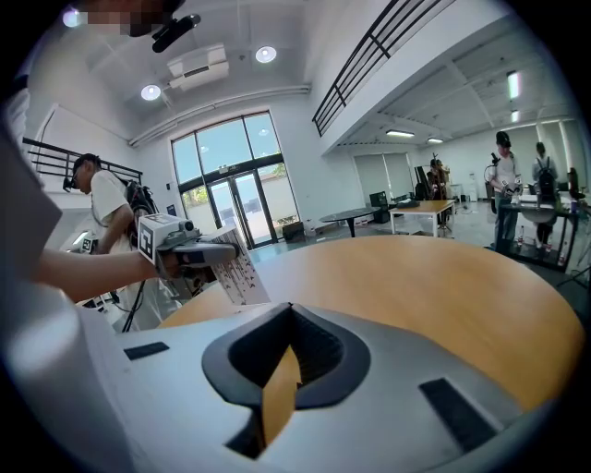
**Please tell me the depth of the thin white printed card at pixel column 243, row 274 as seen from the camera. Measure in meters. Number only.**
0.22

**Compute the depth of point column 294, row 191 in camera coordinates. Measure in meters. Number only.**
3.92

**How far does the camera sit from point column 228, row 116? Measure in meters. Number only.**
3.25

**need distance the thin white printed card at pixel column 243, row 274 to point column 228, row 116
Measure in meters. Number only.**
5.22

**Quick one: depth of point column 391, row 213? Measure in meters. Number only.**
2.30

